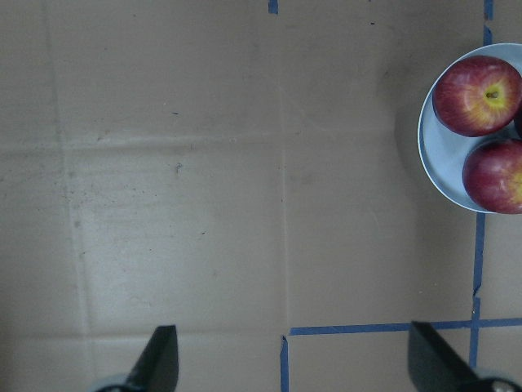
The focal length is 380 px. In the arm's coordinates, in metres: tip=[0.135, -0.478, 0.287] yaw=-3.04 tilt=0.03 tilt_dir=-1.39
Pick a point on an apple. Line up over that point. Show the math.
Apple: at (477, 94)
Where the gripper would land: (274, 224)
Error right in the picture ≈ 0.192 m
Error up in the picture ≈ 0.131 m
Picture right, in the arm's axes = (cos(yaw), sin(yaw)) = (cos(-3.04), sin(-3.04)) = (-0.995, -0.101)
Picture up, in the arm's axes = (-sin(yaw), cos(yaw)) = (0.101, -0.995)
Move = error right × picture right + error up × picture up = 0.192 × (-0.995, -0.101) + 0.131 × (0.101, -0.995) = (-0.178, -0.150) m
Goal = tip + move = (0.135, -0.478) + (-0.178, -0.150) = (-0.043, -0.628) m
Length of the move = √((-0.178)² + (-0.150)²) = 0.233 m
Already lined up (within 0.02 m)? 0.233 ≥ 0.02, so no
